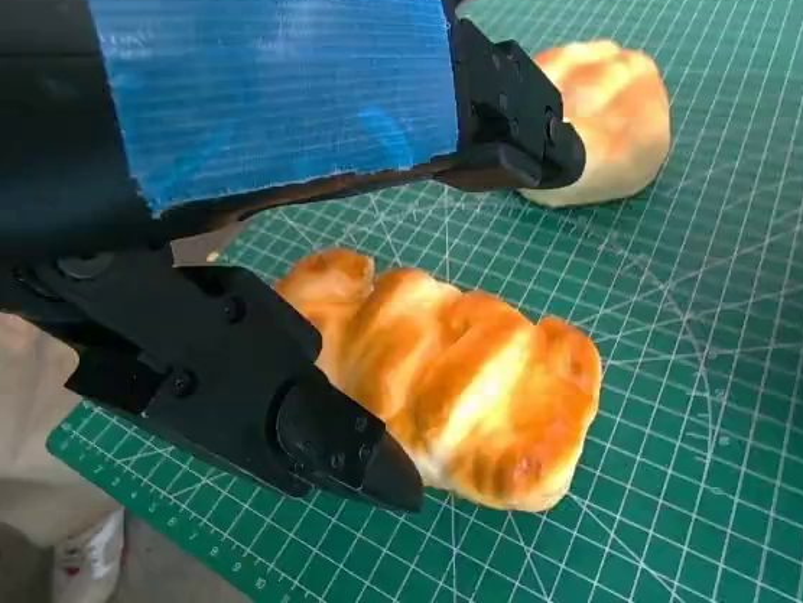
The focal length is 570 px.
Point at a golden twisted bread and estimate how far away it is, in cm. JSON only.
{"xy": [454, 386], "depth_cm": 14.7}
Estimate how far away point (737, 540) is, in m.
0.16
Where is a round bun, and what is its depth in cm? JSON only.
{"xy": [614, 119], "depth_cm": 22.3}
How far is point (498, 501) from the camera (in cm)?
14.2
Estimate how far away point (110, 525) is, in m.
0.84
